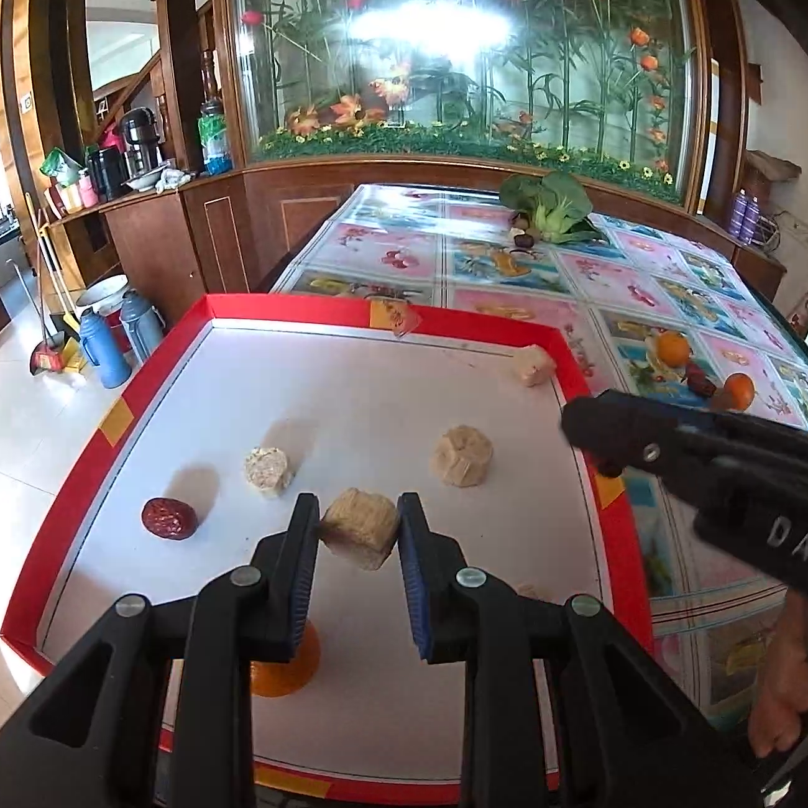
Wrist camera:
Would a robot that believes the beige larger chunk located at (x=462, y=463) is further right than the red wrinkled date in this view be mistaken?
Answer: No.
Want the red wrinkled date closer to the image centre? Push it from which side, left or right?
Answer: Left.
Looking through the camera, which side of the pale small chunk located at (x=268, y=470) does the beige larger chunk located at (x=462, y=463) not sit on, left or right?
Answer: Left.
